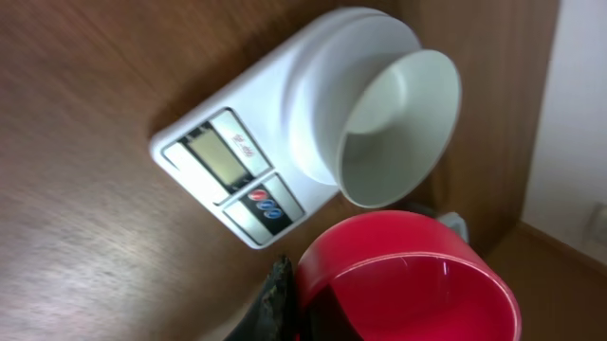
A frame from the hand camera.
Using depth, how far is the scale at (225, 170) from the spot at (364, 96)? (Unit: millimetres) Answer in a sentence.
The straight-line distance between the scale at (225, 170) and the spot at (364, 96) is 117 mm.

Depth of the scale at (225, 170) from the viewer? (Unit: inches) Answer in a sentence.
The depth of the scale at (225, 170) is 9.2 in.

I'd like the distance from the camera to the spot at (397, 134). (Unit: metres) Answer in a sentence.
The spot at (397, 134) is at a depth of 0.273 m.

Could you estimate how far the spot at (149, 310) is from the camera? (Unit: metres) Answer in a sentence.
The spot at (149, 310) appears at a camera distance of 0.281 m.

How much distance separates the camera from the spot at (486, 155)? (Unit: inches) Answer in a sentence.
The estimated depth of the spot at (486, 155) from the camera is 20.8 in.

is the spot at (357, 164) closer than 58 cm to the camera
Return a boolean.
true

